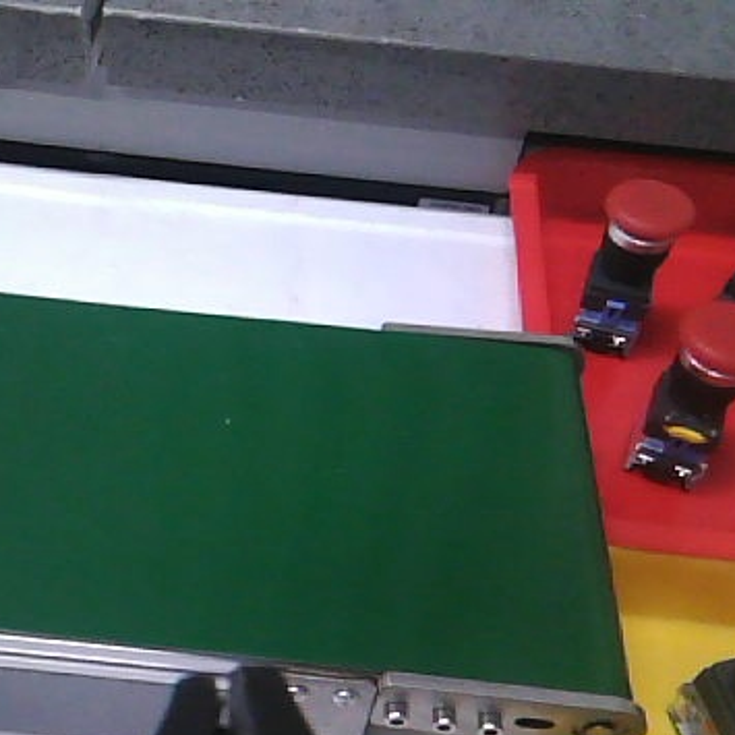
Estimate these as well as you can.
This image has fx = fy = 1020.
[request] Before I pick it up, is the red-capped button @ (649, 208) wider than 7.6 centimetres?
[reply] No.
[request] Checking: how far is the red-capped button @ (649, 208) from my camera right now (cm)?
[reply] About 43.9 centimetres.
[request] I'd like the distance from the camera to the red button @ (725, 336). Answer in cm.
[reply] About 39.2 centimetres.
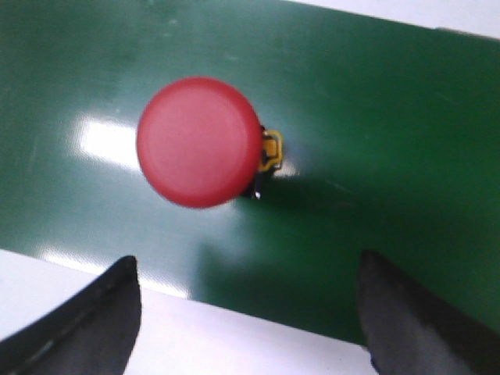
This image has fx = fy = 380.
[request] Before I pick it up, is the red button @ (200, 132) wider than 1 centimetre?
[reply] Yes.
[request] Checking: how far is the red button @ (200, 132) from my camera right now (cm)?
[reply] About 8.7 centimetres.
